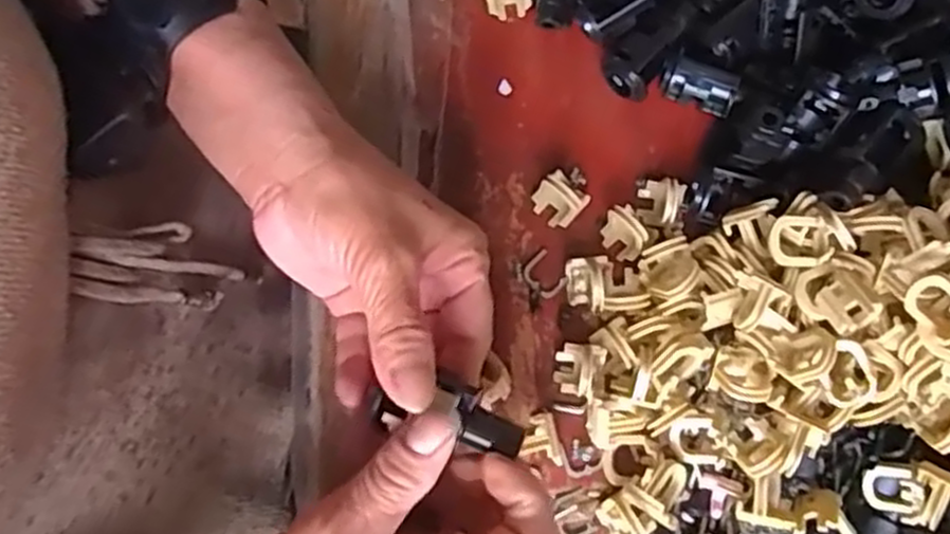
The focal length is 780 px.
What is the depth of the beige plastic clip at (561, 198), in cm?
35.3
